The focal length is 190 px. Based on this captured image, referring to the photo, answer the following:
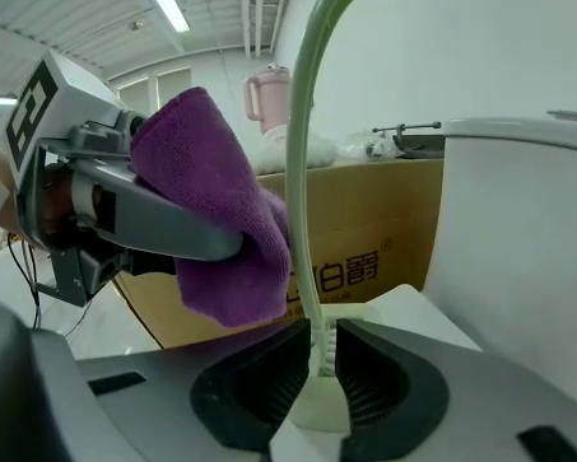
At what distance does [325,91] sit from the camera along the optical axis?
1.115m

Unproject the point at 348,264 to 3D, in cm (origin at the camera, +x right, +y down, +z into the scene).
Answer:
(13.1, 7.4, 40.6)

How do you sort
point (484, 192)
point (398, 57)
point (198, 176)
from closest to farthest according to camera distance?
point (198, 176)
point (484, 192)
point (398, 57)

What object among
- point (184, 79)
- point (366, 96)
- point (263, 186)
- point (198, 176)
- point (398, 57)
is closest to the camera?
point (198, 176)

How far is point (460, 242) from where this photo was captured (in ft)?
0.735

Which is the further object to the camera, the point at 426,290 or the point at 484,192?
the point at 426,290

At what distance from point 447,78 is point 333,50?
2.931 ft

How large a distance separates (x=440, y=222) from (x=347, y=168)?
188 mm

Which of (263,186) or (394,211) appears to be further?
(394,211)

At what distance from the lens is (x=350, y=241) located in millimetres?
383

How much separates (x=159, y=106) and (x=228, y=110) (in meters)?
1.415

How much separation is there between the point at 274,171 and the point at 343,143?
0.416 m

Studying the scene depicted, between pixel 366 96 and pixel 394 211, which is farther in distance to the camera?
pixel 366 96

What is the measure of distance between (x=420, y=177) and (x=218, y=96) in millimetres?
3966

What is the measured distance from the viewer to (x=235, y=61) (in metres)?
2.855

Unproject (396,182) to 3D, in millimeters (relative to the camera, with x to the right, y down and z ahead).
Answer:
(216, -99, 340)

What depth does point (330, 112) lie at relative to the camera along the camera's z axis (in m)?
1.112

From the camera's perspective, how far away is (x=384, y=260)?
1.370ft

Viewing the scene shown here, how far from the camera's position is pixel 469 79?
0.823 feet

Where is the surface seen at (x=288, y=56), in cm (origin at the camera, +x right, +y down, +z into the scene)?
(-7.7, -210.7, 185.1)

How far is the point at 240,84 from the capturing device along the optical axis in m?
3.026

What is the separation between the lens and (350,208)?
1.150 ft

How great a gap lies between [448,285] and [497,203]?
0.584ft
